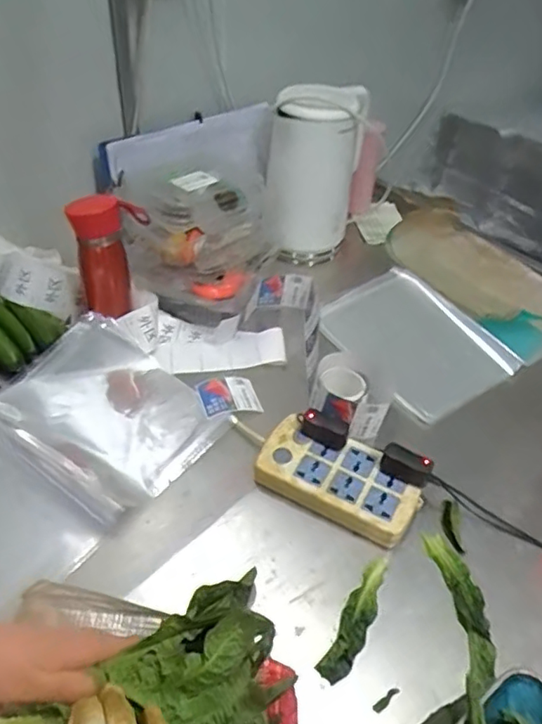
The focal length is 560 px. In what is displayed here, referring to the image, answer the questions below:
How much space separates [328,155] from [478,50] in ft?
1.71

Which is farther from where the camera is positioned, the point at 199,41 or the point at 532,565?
the point at 199,41

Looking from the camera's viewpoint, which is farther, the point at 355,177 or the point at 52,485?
the point at 355,177

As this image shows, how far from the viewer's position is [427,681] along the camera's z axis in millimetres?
512

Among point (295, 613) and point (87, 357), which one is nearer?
point (295, 613)

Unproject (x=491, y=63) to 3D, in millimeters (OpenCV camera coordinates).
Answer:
(451, -610, 1153)

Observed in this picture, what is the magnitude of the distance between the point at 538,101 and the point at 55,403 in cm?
120.7

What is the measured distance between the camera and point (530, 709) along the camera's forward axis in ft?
1.34

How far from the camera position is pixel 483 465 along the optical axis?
71.6cm

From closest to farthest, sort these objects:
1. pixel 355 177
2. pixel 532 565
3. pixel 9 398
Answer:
pixel 532 565 → pixel 9 398 → pixel 355 177

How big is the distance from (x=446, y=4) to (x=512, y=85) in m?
0.27

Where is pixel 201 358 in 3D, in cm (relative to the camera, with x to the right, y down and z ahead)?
(-9.8, -0.5, 79.1)

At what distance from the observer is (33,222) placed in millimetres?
854

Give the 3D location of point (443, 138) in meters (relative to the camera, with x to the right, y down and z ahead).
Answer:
(0.389, -0.505, 1.272)

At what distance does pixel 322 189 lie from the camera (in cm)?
88.8

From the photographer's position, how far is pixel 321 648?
526mm

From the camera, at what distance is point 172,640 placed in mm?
446

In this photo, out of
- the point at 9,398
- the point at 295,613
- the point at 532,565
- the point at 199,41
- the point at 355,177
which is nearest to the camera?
the point at 295,613

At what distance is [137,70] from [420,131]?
0.67 m

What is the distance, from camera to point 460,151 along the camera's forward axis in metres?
1.31

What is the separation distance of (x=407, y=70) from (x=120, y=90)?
626mm

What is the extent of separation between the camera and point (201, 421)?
2.299 ft

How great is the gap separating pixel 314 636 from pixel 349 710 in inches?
2.67
